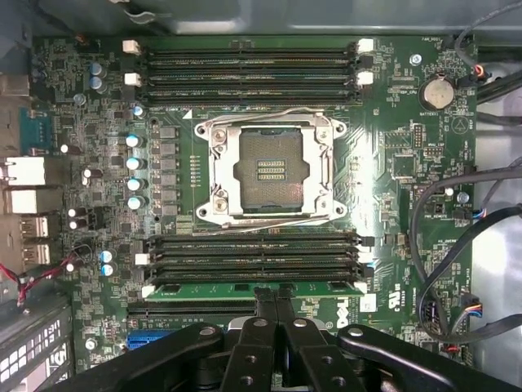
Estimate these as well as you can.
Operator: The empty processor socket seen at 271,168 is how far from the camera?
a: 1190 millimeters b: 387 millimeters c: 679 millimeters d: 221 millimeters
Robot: d: 221 millimeters
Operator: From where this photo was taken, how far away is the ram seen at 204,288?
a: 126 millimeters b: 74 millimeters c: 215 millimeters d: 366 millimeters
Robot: c: 215 millimeters
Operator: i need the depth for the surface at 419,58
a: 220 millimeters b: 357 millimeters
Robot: a: 220 millimeters
